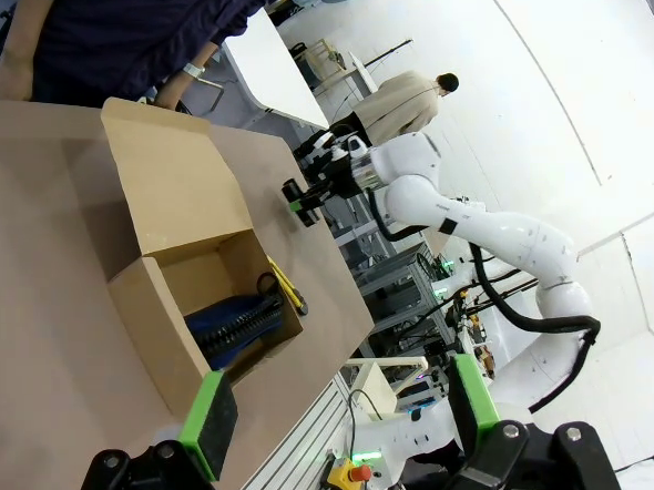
1. From where this photo was taken, how far away is pixel (639, 220)? Report lengths in meters.
Around 3.22 meters.
2. how far away is pixel (583, 432) from the camera in this shot
Report lengths in meters.
Its depth is about 0.08 meters.
3. How far is pixel (466, 106) from me, looking through this camera? Report lengths in meters.
About 3.78 meters.
4. Need the farther of pixel (299, 204) and pixel (557, 197) from the camera.
It's pixel (557, 197).
